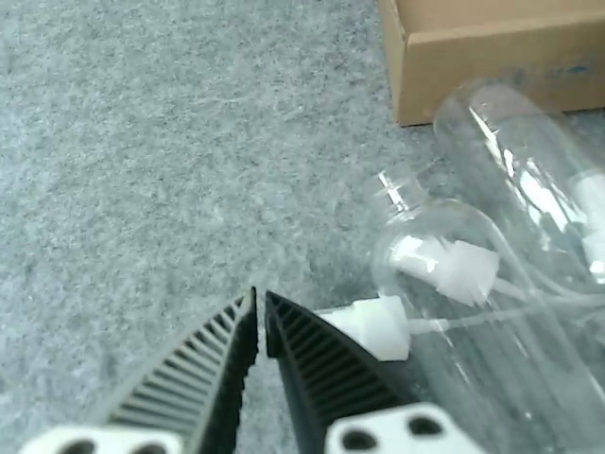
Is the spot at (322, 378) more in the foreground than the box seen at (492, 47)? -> Yes
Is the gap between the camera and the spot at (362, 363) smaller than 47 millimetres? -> No
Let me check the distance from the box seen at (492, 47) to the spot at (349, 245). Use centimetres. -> Somewhere around 9.3 centimetres.
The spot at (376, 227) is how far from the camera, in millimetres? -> About 185 millimetres from the camera.
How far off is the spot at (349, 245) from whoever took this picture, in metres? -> Somewhere near 0.183 metres.
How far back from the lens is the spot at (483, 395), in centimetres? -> 14.9 centimetres from the camera.
